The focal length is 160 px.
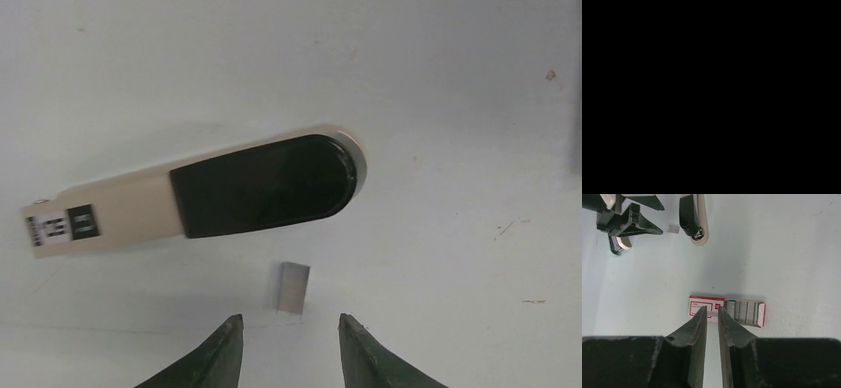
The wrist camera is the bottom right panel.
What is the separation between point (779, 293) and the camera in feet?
0.84

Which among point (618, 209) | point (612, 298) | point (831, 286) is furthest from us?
point (612, 298)

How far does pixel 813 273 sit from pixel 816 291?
0.094 ft

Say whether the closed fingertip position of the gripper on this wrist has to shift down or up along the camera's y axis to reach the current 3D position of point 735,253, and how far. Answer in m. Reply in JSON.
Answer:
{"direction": "up", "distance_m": 0.086}

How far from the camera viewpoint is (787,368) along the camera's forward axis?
3.1 cm

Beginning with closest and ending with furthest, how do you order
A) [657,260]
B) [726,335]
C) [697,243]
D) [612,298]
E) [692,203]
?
[726,335] → [692,203] → [697,243] → [657,260] → [612,298]

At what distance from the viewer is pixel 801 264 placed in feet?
0.82

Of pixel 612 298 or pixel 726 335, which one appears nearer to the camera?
pixel 726 335

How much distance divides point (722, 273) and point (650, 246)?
6.90 inches

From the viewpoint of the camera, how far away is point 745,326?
10.59 inches

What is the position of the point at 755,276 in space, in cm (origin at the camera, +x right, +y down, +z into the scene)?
(7.1, -2.6, 27.1)

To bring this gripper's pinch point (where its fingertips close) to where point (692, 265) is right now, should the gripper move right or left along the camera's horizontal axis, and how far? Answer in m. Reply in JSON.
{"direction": "left", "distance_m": 0.040}

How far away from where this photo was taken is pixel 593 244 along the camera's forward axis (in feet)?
1.31

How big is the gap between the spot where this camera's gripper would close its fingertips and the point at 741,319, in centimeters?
13.1

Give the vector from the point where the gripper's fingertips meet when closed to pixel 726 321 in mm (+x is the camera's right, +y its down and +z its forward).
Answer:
(10, 2, -46)

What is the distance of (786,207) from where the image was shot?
262 millimetres

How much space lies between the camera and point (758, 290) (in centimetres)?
26.7

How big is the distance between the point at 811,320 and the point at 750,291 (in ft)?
0.34

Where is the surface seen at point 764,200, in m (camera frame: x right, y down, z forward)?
(0.090, -0.161, 0.274)

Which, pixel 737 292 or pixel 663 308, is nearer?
pixel 737 292

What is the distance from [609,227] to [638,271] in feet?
0.44

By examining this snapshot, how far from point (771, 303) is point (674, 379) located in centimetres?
24.1

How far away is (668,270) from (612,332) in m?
0.20

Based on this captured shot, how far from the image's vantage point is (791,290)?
0.826 feet

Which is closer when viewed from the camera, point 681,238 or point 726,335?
point 726,335

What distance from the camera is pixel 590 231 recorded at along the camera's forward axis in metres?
0.41

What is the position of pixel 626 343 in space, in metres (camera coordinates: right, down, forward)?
(-0.019, 0.011, 0.034)
